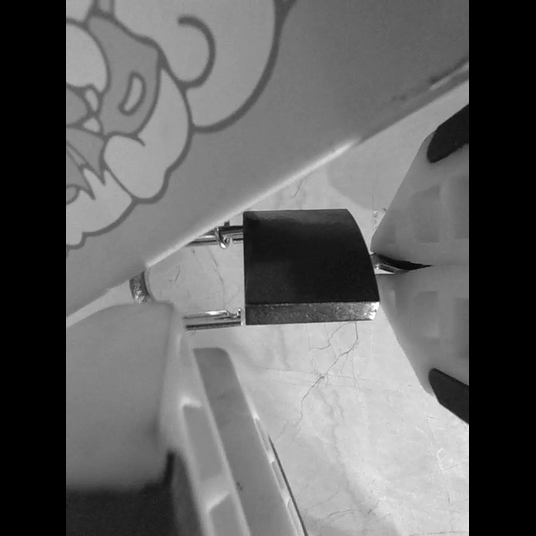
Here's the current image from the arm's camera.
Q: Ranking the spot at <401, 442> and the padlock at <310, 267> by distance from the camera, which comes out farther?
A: the spot at <401, 442>
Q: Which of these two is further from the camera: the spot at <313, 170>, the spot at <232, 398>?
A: the spot at <313, 170>
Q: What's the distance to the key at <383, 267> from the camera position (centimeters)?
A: approx. 8.3 centimetres
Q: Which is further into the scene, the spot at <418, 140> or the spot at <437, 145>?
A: the spot at <418, 140>
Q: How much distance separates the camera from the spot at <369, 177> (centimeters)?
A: approx. 11.2 centimetres
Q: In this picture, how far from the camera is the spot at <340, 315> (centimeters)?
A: approx. 7.3 centimetres
